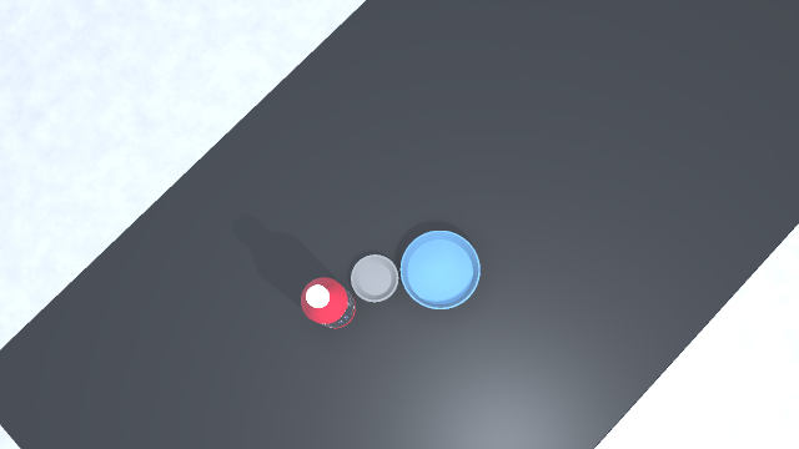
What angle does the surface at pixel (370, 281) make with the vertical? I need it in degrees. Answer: 90 deg
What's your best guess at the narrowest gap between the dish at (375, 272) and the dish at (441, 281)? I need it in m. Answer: 0.008 m
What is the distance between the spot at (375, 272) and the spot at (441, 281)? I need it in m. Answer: 0.105 m
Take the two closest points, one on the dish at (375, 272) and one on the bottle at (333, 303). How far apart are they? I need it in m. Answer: 0.007 m
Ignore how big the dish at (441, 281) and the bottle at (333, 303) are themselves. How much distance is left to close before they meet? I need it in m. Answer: 0.080 m
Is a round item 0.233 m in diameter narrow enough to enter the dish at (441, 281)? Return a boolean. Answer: False
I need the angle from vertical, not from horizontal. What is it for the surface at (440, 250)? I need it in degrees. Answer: 90 deg
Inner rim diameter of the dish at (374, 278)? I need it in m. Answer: 0.068 m
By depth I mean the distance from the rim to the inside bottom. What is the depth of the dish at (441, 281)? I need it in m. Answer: 0.025 m
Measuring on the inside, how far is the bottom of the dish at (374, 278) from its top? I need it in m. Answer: 0.010 m
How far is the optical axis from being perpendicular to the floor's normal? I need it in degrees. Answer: 78 deg
